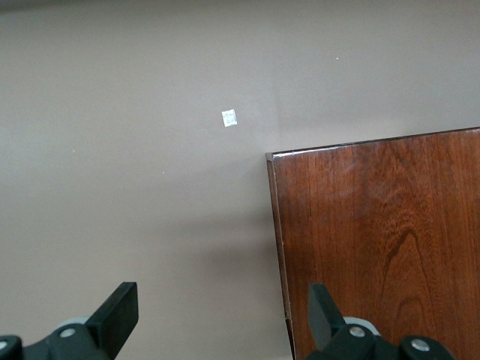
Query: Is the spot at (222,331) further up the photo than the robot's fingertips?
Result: No.
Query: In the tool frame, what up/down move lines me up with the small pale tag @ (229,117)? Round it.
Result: Go 15 cm up.
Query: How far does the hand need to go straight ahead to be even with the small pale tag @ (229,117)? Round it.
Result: 40 cm ahead.
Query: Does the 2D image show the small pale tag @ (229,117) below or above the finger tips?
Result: In the 2D image, the small pale tag @ (229,117) is above the finger tips.
